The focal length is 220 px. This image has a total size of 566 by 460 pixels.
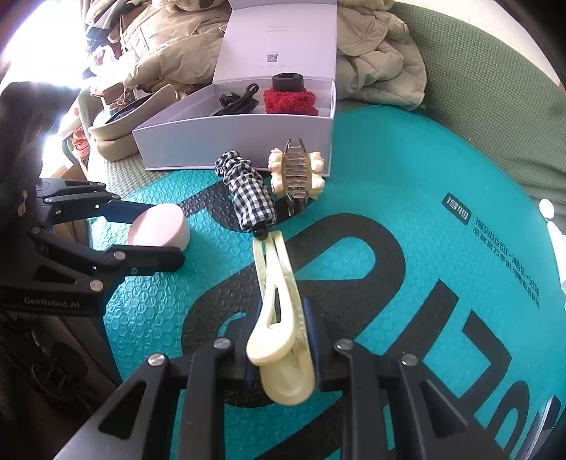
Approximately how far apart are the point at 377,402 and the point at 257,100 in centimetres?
42.9

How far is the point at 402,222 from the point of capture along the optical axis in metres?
0.17

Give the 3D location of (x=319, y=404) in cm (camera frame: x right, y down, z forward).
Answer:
(2.1, 8.8, 9.4)

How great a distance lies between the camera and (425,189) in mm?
197

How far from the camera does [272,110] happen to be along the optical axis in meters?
0.26

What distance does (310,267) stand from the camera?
14.7 cm

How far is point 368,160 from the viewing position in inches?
8.81

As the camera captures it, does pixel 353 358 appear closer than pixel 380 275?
Yes

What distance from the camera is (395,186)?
7.81 inches

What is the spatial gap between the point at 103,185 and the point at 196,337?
0.15 m

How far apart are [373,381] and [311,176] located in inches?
5.46

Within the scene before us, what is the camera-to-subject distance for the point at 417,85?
1.075 ft

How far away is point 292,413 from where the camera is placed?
0.09 meters

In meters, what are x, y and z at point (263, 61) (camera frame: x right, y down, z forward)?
(-0.031, -0.329, 0.286)

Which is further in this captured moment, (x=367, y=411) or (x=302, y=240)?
(x=302, y=240)

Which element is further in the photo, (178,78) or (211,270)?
(178,78)

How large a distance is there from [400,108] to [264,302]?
51.2 centimetres
